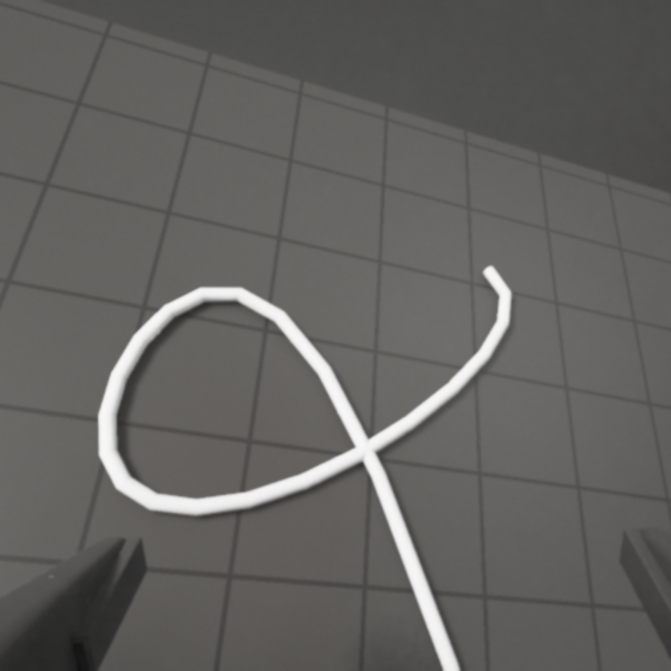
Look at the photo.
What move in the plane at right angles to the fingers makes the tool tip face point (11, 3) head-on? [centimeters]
13.0cm left, then 10.0cm up.
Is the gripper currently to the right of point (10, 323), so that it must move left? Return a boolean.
True
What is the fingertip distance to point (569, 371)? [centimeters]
Approximately 14.8cm.
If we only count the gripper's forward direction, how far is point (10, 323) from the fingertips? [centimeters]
Approximately 8.1cm.
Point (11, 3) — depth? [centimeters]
Approximately 22.3cm.
